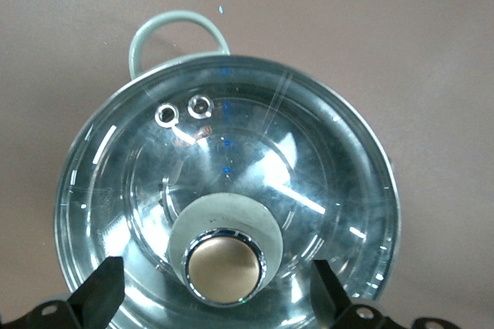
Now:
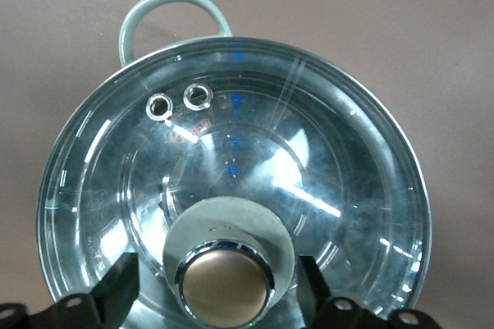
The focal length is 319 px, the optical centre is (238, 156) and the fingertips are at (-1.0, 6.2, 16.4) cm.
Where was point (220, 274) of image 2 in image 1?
[220, 257]
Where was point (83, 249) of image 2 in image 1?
[93, 240]
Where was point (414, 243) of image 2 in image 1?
[386, 236]
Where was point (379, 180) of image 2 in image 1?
[356, 180]
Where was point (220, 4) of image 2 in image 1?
[216, 18]
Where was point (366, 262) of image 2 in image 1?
[344, 252]
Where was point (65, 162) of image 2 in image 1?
[78, 163]
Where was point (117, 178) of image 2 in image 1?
[121, 178]
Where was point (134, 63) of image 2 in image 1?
[144, 76]
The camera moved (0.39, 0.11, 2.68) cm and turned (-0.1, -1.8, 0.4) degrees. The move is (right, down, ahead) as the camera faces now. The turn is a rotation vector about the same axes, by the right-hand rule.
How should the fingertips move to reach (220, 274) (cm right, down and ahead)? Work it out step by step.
Match in image 1: (220, 257)
Lens distortion: small
With the camera's turn undone = (220, 257) rotated by (0.1, 1.8, -0.4) degrees = (231, 256)
Parallax in y = 256 - 274 = -18 px
Pixels from centre = 256 - 156 = 100 px
Depth = (focal length * move down - pixels from centre * move ahead) / parallax = (319 * 0.11 - 100 * 2.68) / (-18) = (35.09 - 268) / (-18) = -232.91 / (-18) = 12.9 cm
Right of the camera = (x - centre x) * depth / focal length = (220 - 238) * 12.9 / 319 = -0.7 cm
Down from the camera = (y - centre y) * depth / focal length = (274 - 156) * 12.9 / 319 = 4.8 cm
Offset = (right, down, depth) - fingertips = (-0.7, 4.8, 12.9) - (-1.0, 6.2, 16.4) = (0.3, -1.4, -3.5) cm
Between the fingers? maybe
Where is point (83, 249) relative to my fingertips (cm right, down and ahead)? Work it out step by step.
Match in image 1: (93, 240)
Lens distortion: small
With the camera's turn undone = (93, 240) rotated by (0.1, 1.8, -0.4) degrees = (106, 239)
Parallax in x = 106 - 83 = 23 px
Pixels from centre = 106 - 238 = -132 px
Depth = (focal length * move right - pixels from centre * move ahead) / parallax = (319 * 0.39 - (-132) * 2.68) / 23 = (124.41 - (-353.76)) / 23 = 478.17 / 23 = 20.8 cm
Right of the camera = (x - centre x) * depth / focal length = (83 - 238) * 20.8 / 319 = -10.1 cm
Down from the camera = (y - centre y) * depth / focal length = (249 - 156) * 20.8 / 319 = 6.1 cm
Offset = (right, down, depth) - fingertips = (-10.1, 6.1, 20.8) - (-1.0, 6.2, 16.4) = (-9.1, -0.1, 4.4) cm
Between the fingers? no
